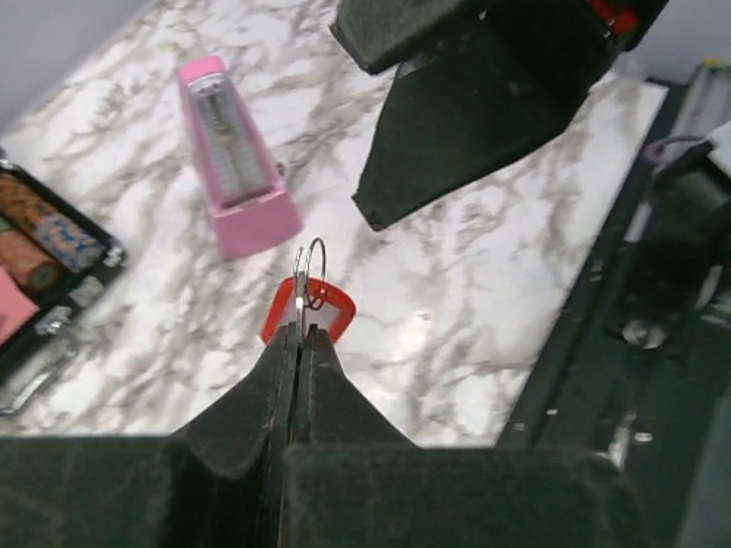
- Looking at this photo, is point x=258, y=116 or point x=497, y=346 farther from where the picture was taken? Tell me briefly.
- Point x=258, y=116 lies farther out.
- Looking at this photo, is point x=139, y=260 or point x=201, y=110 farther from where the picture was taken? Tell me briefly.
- Point x=139, y=260 lies farther out.
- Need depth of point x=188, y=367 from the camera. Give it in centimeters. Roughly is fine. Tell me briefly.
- Point x=188, y=367 sits about 55 centimeters away.
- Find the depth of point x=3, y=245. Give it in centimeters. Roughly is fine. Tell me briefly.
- Maybe 57 centimeters.
